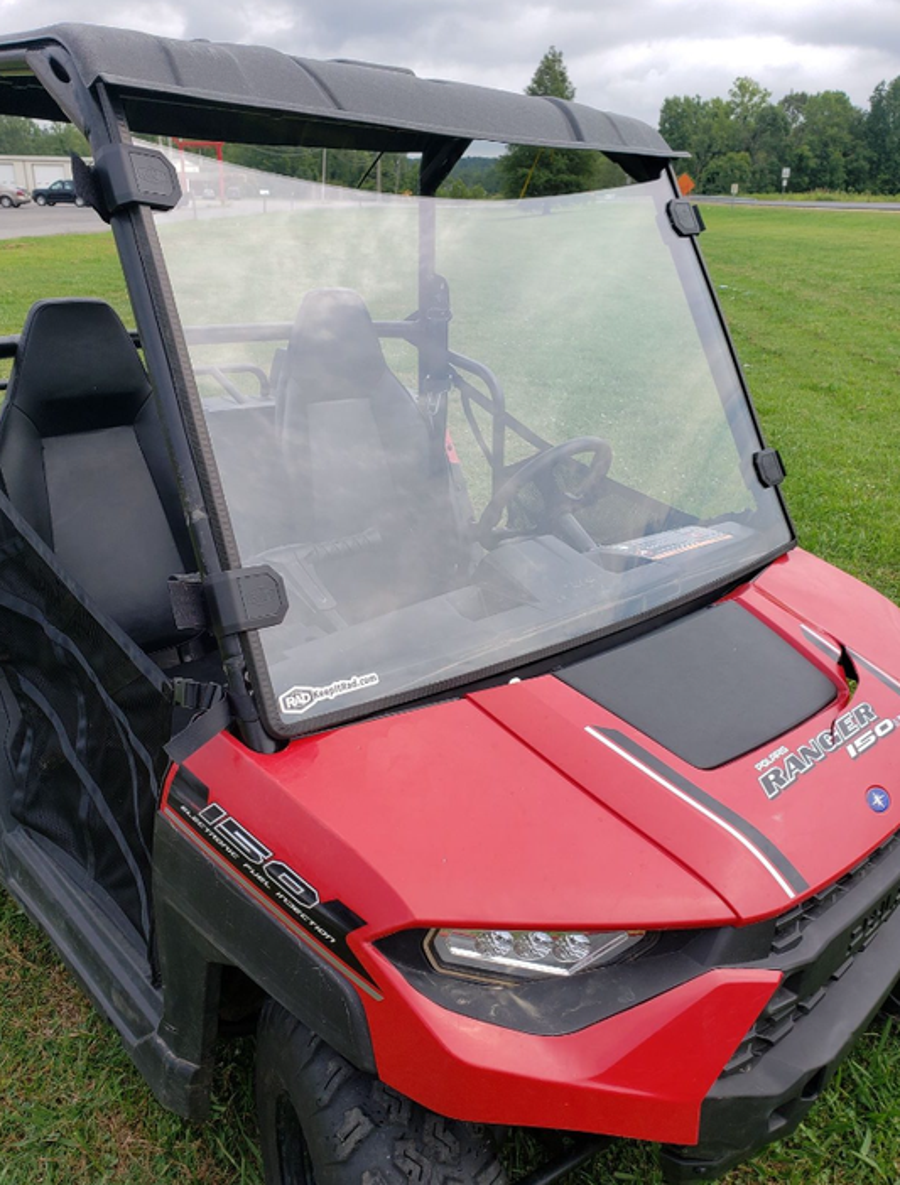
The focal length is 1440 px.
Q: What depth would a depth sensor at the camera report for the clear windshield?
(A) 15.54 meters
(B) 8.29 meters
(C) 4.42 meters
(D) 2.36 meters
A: D
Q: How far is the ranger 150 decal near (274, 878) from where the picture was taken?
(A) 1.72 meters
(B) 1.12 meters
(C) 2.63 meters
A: A
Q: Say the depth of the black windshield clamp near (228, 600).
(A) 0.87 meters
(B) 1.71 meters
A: B
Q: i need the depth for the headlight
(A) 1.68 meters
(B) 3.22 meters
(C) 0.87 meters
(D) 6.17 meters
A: A
